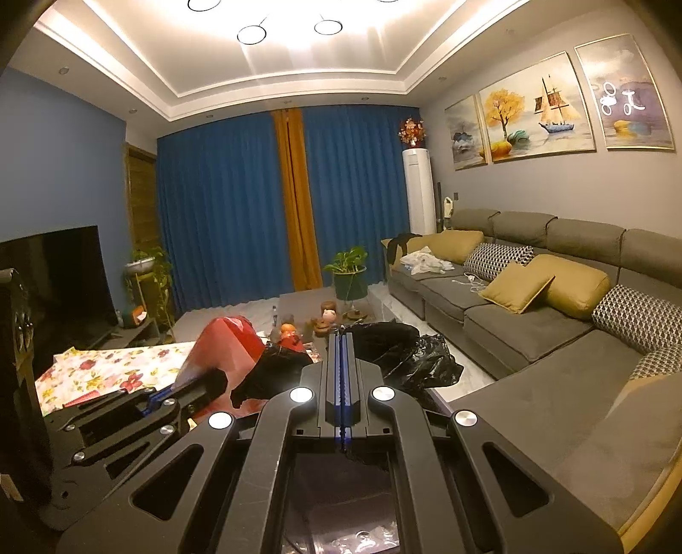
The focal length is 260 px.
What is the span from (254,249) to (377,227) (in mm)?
1583

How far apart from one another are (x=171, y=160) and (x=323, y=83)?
84.50 inches

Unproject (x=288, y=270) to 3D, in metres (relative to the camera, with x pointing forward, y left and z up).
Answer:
(3.265, 0.637, 0.104)

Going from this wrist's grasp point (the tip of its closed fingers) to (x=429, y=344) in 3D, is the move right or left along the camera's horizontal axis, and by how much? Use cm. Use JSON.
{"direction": "right", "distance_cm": 5.0}

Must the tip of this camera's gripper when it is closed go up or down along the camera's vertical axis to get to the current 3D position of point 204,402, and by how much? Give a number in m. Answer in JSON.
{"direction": "down", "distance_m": 0.032}

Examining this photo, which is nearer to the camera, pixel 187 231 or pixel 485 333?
pixel 485 333

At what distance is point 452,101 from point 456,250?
5.948 feet

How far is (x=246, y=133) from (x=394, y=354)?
11.466ft

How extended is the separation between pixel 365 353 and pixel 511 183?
99.55 inches

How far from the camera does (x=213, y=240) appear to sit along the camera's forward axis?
300.9 centimetres

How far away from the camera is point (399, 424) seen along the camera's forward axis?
6.3 cm

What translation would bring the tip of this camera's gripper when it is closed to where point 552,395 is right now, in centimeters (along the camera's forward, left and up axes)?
(46.3, -70.1, -34.8)

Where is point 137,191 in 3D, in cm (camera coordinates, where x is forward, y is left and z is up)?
(227.2, 233.3, 101.5)

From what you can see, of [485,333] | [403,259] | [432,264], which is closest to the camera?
[485,333]

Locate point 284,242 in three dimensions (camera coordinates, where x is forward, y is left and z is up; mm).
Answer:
(3189, 681, 454)

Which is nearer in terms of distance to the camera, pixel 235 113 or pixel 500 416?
pixel 500 416

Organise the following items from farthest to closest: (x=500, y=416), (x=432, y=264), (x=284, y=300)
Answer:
(x=432, y=264), (x=284, y=300), (x=500, y=416)

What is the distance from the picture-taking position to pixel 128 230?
6.697ft

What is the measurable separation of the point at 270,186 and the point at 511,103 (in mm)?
2808

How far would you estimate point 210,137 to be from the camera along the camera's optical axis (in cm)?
273.8

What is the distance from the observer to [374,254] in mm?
3396

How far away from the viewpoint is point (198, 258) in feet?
9.864

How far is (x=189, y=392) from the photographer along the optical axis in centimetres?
12.3

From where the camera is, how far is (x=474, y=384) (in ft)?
4.123

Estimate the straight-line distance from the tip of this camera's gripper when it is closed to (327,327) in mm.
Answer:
1206

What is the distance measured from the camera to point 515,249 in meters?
1.660
